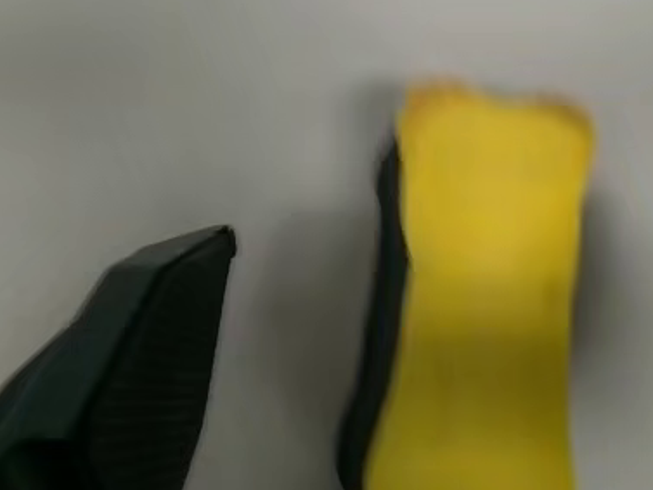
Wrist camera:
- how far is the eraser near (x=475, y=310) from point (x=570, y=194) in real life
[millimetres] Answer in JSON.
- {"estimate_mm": 29}
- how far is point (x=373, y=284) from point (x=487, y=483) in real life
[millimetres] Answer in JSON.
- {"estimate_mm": 41}
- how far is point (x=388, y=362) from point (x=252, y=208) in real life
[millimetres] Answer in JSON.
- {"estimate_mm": 39}
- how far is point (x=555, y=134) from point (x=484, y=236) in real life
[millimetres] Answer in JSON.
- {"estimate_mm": 25}
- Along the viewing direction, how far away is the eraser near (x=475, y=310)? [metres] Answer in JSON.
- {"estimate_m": 0.119}
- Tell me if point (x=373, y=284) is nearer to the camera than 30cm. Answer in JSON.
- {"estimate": true}
